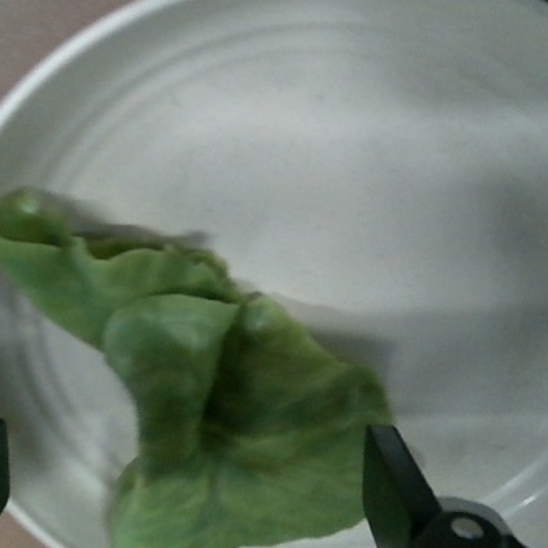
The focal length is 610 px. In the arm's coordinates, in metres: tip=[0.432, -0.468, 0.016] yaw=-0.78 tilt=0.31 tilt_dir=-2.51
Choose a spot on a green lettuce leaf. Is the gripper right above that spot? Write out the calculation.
Green lettuce leaf: at (253, 417)
Where the gripper would land: (187, 454)
Error right in the image ≈ 0.018 m
Error up in the image ≈ 0.009 m
Image right, in the arm's axes = (cos(yaw), sin(yaw)) = (cos(-0.78), sin(-0.78)) = (0.711, -0.703)
Image up, in the arm's axes = (-sin(yaw), cos(yaw)) = (0.703, 0.711)
Move = error right × image right + error up × image up = 0.018 × (0.711, -0.703) + 0.009 × (0.703, 0.711) = (0.019, -0.006) m
New position = tip + move = (0.432, -0.468) + (0.019, -0.006) = (0.451, -0.474) m
Distance to move = √(0.019² + (-0.006)²) = 0.01992 m
Lined up (within 0.02 m)? 0.01992 < 0.02, so yes
